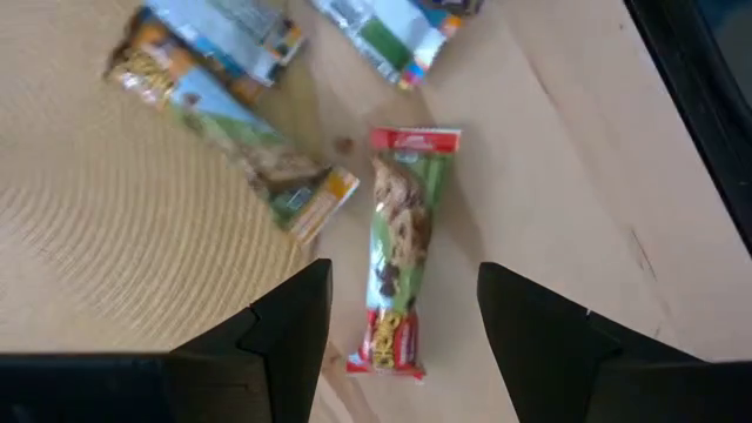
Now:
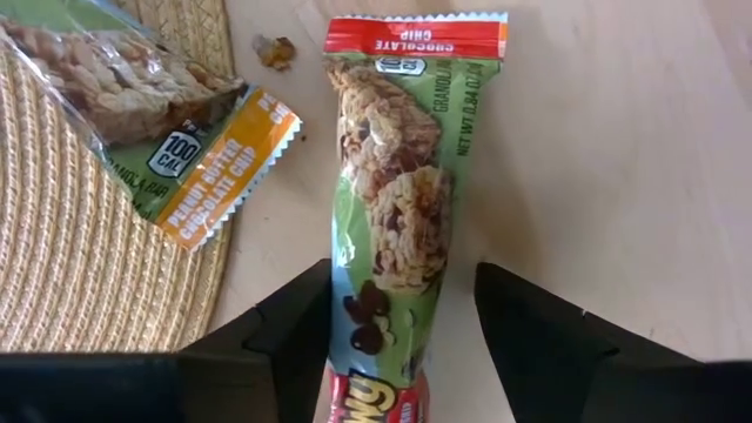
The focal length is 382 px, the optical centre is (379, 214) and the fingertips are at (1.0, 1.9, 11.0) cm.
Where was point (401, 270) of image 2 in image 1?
[404, 256]
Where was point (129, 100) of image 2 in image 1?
[281, 175]
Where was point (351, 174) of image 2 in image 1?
[382, 208]
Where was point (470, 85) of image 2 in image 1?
[440, 166]
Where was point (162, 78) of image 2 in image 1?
[296, 165]
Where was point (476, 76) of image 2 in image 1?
[443, 163]
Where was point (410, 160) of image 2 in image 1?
[410, 203]
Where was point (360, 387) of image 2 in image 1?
[383, 314]
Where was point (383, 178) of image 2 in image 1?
[398, 210]
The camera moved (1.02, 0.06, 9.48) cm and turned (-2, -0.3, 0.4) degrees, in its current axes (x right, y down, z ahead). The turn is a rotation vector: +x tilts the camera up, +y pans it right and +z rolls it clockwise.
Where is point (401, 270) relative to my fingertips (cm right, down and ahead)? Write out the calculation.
Match in image 1: (404, 256)
Lens distortion: small
With the camera's turn undone = (404, 256) rotated by (2, 0.3, -0.4) degrees = (406, 242)
Parallax in y = 242 - 270 = -28 px
Pixels from centre = 242 - 214 = 28 px
Depth = (focal length · move down - pixels from centre · move ahead) / parallax = (382 · 0.06 - 28 · 9.48) / (-28) = (22.92 - 265.44) / (-28) = -242.52 / (-28) = 8.7 cm
Right of the camera = (x - centre x) · depth / focal length = (401 - 379) · 8.7 / 382 = 0.5 cm
Down from the camera = (y - centre y) · depth / focal length = (270 - 214) · 8.7 / 382 = 1.3 cm
Offset = (right, down, depth) - fingertips = (0.5, 1.3, 8.7) - (1.0, 1.9, 11.0) = (-0.5, -0.6, -2.3) cm
Would the fingertips close on that exact spot? maybe
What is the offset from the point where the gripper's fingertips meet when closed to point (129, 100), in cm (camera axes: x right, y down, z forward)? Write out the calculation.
Match in image 1: (281, 175)
Lens distortion: small
With the camera's turn undone = (281, 175) rotated by (2, 0.3, -0.4) degrees = (282, 162)
Parallax in x = 282 - 129 = 153 px
Pixels from centre = 282 - 379 = -97 px
Depth = (focal length · move right - pixels from centre · move ahead) / parallax = (382 · 1.02 - (-97) · 9.48) / 153 = (389.64 - (-919.56)) / 153 = 1309.2 / 153 = 8.6 cm
Right of the camera = (x - centre x) · depth / focal length = (129 - 379) · 8.6 / 382 = -5.6 cm
Down from the camera = (y - centre y) · depth / focal length = (100 - 214) · 8.6 / 382 = -2.6 cm
Offset = (right, down, depth) - fingertips = (-5.6, -2.6, 8.6) - (1.0, 1.9, 11.0) = (-6.6, -4.5, -2.4) cm
Would the fingertips close on that exact spot? no
